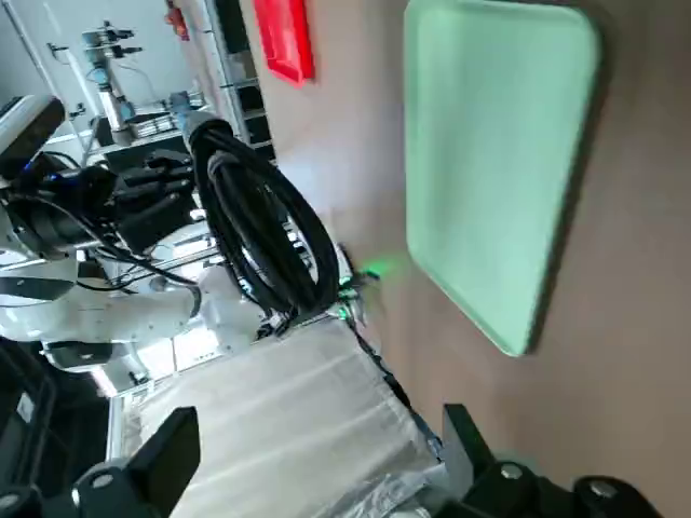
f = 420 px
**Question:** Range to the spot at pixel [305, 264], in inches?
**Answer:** 13.8 in.

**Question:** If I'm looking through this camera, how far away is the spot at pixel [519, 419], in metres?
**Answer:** 0.568 m.

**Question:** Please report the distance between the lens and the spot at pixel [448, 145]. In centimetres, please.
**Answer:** 51.1 cm.

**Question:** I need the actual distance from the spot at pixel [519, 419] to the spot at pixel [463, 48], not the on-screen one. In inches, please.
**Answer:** 18.6 in.

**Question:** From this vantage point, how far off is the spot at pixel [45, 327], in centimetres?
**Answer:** 59.4 cm.

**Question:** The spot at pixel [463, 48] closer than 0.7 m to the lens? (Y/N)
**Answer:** Y.

